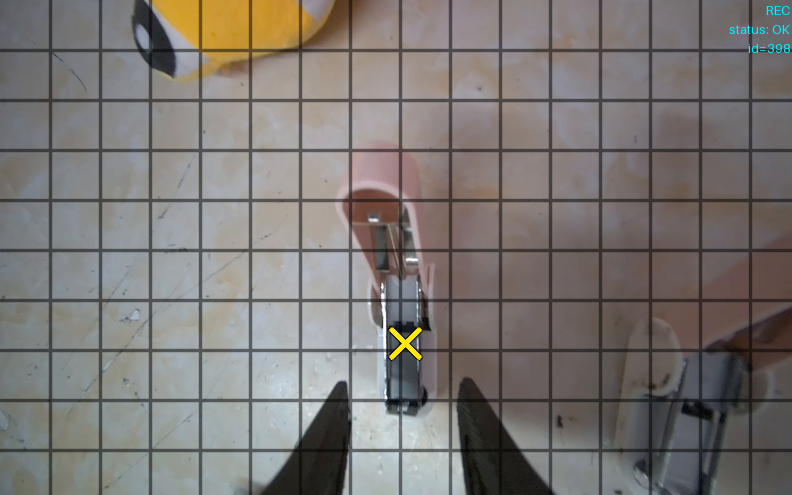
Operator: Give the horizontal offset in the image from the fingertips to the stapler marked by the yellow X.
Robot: Right: 0.003 m
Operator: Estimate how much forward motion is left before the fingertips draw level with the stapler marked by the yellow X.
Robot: Around 0.022 m
